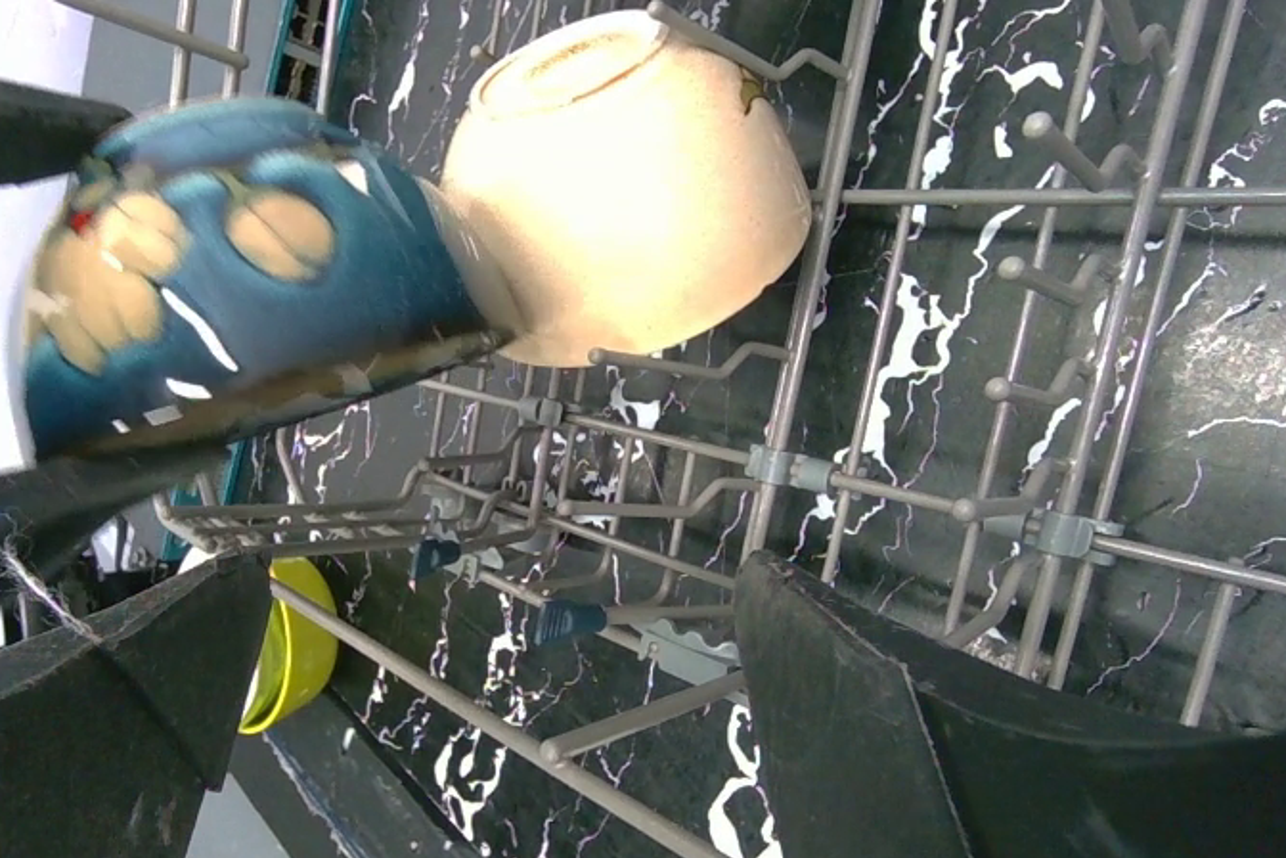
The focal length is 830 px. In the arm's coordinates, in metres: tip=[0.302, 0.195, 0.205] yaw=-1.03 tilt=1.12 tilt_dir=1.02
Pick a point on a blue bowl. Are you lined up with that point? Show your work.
Blue bowl: at (265, 282)
Spot straight below the gripper: (883, 537)
Error right in the picture ≈ -0.034 m
Error up in the picture ≈ 0.053 m
Picture right, in the arm's axes = (cos(yaw), sin(yaw)) = (cos(-1.03), sin(-1.03)) = (0.515, -0.857)
Picture up, in the arm's axes = (-sin(yaw), cos(yaw)) = (0.857, 0.515)
Move = error right × picture right + error up × picture up = -0.034 × (0.515, -0.857) + 0.053 × (0.857, 0.515) = (0.028, 0.056) m
Target = tip + move = (0.302, 0.195) + (0.028, 0.056) = (0.330, 0.251) m
Distance to move = √(0.028² + 0.056²) = 0.063 m
Lined up (within 0.02 m)? 0.063 ≥ 0.02, so no
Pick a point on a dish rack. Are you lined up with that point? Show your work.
Dish rack: at (1053, 516)
Spot straight below the gripper: (883, 537)
Error right in the picture ≈ 0.061 m
Error up in the picture ≈ 0.008 m
Picture right, in the arm's axes = (cos(yaw), sin(yaw)) = (cos(-1.03), sin(-1.03)) = (0.515, -0.857)
Picture up, in the arm's axes = (-sin(yaw), cos(yaw)) = (0.857, 0.515)
Move = error right × picture right + error up × picture up = 0.061 × (0.515, -0.857) + 0.008 × (0.857, 0.515) = (0.038, -0.048) m
Target = tip + move = (0.302, 0.195) + (0.038, -0.048) = (0.340, 0.147) m
Distance to move = √(0.038² + (-0.048)²) = 0.061 m
Lined up (within 0.02 m)? 0.061 ≥ 0.02, so no
